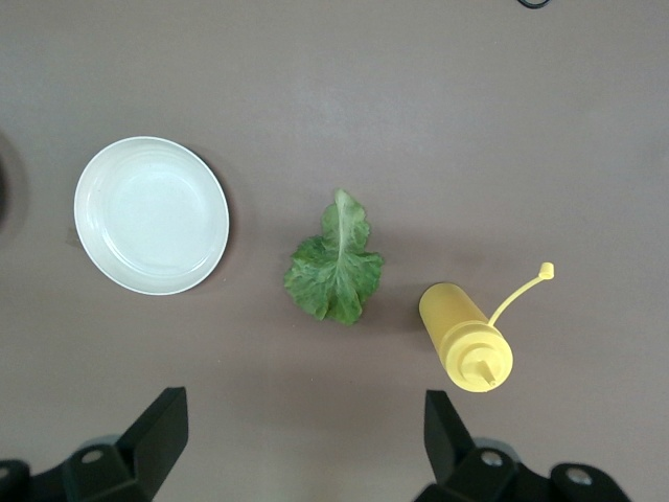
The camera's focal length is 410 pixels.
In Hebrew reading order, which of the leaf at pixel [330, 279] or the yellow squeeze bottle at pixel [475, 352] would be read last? the leaf
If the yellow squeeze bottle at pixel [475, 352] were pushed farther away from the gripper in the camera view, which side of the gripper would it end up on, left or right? right
